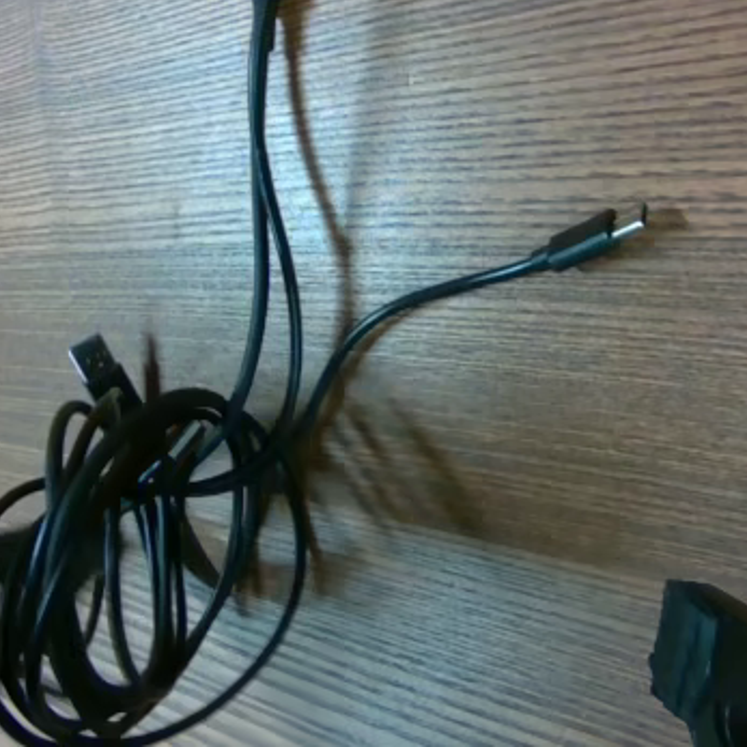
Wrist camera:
How do I reposition the tool tip sideways and up or down so it's aimed at the small plug located at (x=590, y=240)? Reply in plain English.

5.7 cm to the right and 3.0 cm up, roughly.

How far ahead along the tool axis is the small plug located at (x=590, y=240) from the TCP? Reply in plain English.

8.4 cm more.

